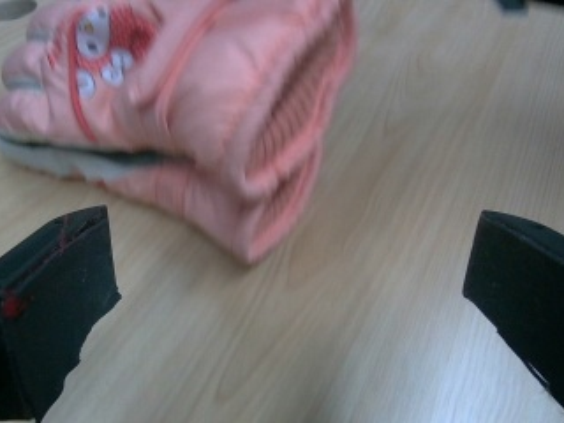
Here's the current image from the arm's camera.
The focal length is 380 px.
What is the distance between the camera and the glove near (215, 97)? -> The glove near (215, 97) sits about 13.0 cm away.
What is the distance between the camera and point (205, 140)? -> Point (205, 140) sits about 13.4 cm away.
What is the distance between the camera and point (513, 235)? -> Point (513, 235) sits about 8.0 cm away.
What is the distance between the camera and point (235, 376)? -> Point (235, 376) sits about 15.6 cm away.
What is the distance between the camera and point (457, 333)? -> Point (457, 333) sits about 17.0 cm away.
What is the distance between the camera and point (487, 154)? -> Point (487, 154) sits about 24.1 cm away.
